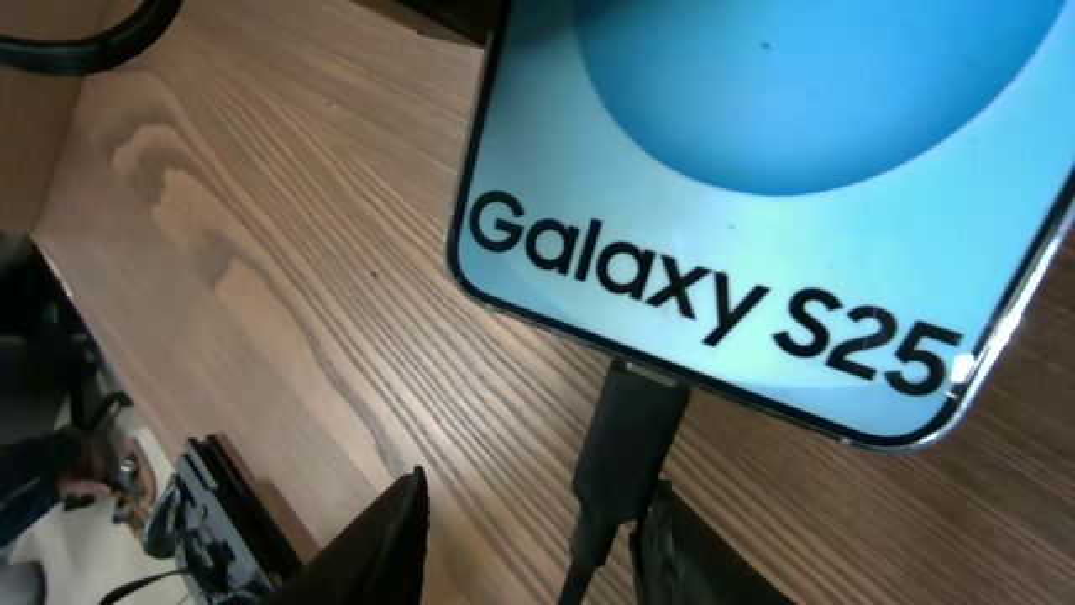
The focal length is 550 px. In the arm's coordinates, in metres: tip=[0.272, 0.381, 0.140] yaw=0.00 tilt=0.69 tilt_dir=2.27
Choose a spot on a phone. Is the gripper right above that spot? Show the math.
Phone: at (766, 182)
Spot straight below the gripper: (704, 412)
Error right in the image ~ 0.041 m
Error up in the image ~ 0.047 m
Image right, in the arm's axes = (cos(yaw), sin(yaw)) = (cos(0.00), sin(0.00)) = (1.000, 0.000)
Image up, in the arm's axes = (-sin(yaw), cos(yaw)) = (0.000, 1.000)
Move = error right * image right + error up * image up = 0.041 * (1.000, 0.000) + 0.047 * (0.000, 1.000) = (0.041, 0.047) m
New position = tip + move = (0.272, 0.381) + (0.041, 0.047) = (0.313, 0.428) m
Distance to move = sqrt(0.041**2 + 0.047**2) = 0.062 m
Lined up (within 0.02 m)? 0.062 >= 0.02, so no
